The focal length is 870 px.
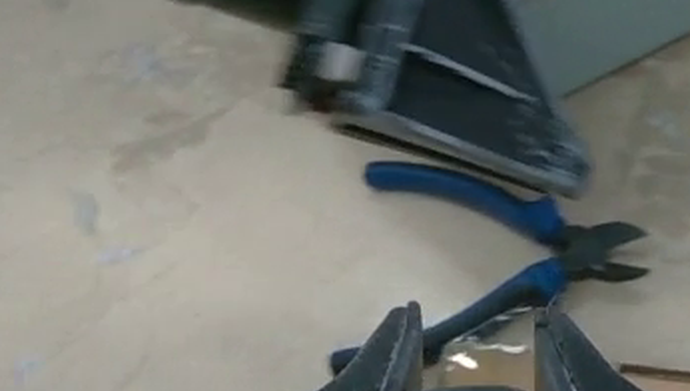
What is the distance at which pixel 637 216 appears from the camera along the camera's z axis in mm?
407

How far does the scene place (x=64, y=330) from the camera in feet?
1.497

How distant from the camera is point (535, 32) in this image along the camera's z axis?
0.407m

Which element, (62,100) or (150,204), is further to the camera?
(62,100)

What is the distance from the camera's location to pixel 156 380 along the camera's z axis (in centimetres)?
42.3

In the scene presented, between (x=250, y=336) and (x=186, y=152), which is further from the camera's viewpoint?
(x=186, y=152)

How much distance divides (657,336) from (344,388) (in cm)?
29.9

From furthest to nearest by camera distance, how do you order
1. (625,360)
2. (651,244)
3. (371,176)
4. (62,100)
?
(62,100)
(371,176)
(651,244)
(625,360)

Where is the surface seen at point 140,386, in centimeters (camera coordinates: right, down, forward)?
(-9.1, 8.7, 42.4)

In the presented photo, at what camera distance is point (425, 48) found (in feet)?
0.834

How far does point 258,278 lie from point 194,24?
0.721 feet

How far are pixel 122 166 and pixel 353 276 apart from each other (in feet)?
0.549

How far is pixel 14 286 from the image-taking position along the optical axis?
48.3 centimetres

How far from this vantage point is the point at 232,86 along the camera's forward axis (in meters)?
0.542

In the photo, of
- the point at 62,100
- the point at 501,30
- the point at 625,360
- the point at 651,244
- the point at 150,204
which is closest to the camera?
the point at 501,30

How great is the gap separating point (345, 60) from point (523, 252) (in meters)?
0.206

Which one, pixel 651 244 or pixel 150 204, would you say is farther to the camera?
pixel 150 204

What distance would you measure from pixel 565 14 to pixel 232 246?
206 millimetres

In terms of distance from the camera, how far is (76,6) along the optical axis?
63.7 centimetres

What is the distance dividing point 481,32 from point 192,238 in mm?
254

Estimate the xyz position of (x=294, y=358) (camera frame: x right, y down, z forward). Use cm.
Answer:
(-2.2, 7.4, 41.1)

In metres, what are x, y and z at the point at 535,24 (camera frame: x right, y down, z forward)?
(0.091, -0.081, 0.401)

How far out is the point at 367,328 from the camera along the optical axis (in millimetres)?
410
